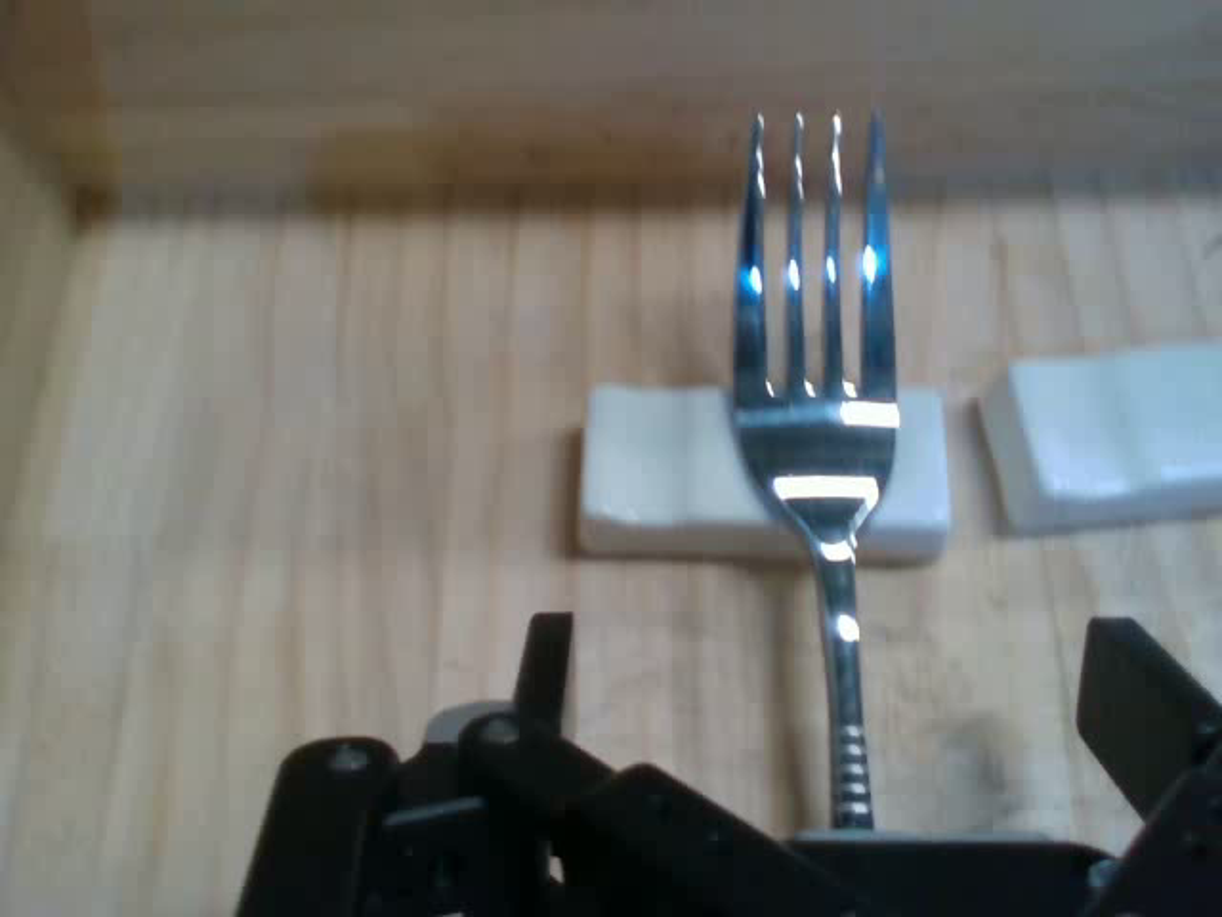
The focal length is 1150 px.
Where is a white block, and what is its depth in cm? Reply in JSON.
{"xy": [1100, 440], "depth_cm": 22.9}
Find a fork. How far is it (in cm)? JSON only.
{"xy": [816, 447], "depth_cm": 22.6}
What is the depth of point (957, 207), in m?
0.274
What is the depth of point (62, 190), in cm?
27.1
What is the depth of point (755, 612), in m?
0.232
